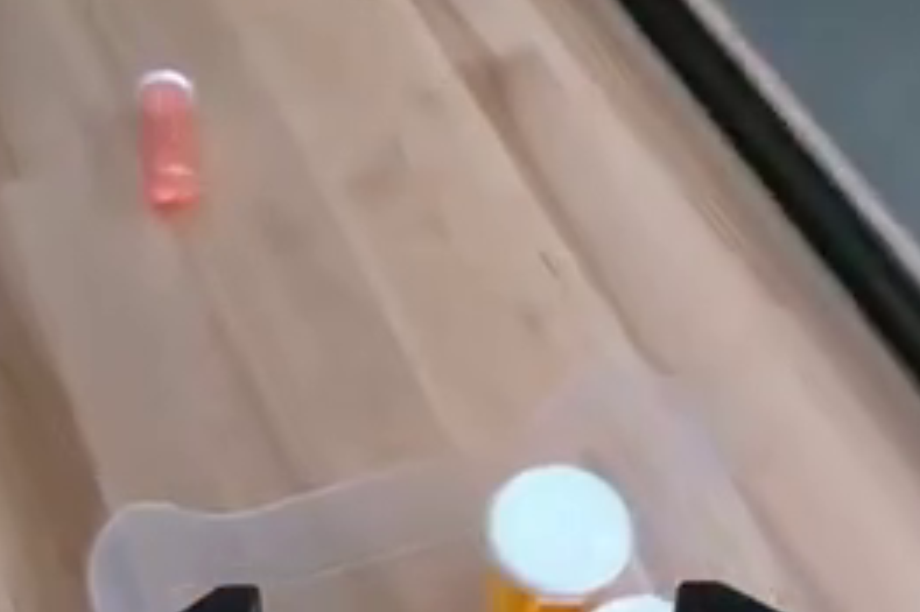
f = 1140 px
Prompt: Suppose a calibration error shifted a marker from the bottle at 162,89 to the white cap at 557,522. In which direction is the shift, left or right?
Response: Right.

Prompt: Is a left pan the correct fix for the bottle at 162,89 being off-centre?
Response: Yes.

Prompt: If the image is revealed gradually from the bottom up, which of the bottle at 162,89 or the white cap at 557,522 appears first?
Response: The white cap.

